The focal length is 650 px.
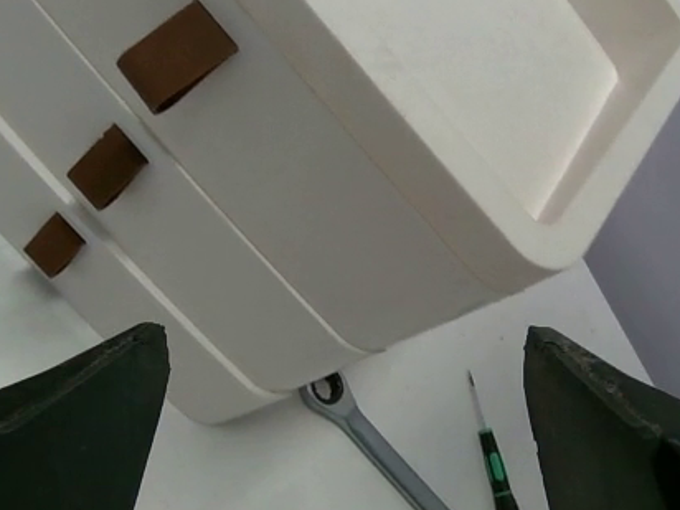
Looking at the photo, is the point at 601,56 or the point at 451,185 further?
the point at 601,56

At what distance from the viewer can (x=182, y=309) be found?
1.030ft

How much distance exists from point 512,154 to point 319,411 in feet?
0.819

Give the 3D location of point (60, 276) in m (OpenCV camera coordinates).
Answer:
(-0.148, 0.011, 0.348)

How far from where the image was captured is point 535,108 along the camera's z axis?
0.261m

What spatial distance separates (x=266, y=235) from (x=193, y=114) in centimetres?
5.2

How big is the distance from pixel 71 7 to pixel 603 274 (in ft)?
2.195

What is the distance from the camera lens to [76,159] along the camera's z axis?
283 millimetres

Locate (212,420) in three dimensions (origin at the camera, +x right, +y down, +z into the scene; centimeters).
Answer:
(-7.3, 9.4, 37.2)

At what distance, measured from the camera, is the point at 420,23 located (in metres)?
0.233

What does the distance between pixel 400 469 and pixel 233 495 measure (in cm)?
12.4

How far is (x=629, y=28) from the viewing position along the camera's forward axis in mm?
315

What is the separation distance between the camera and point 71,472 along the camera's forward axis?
104mm

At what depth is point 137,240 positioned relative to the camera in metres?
0.297

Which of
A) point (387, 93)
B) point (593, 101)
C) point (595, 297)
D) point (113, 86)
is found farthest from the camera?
point (595, 297)

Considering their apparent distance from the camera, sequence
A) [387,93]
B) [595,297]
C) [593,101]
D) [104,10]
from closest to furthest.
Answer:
[387,93] < [104,10] < [593,101] < [595,297]

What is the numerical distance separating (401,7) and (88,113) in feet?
0.424

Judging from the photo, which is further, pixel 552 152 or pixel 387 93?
pixel 552 152

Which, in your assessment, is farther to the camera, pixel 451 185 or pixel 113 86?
pixel 113 86

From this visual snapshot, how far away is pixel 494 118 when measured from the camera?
24.0 centimetres

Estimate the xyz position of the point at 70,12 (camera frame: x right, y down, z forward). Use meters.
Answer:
(-0.095, -0.086, 0.233)

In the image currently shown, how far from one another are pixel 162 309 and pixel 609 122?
22.2 centimetres

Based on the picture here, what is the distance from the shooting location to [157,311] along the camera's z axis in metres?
0.320
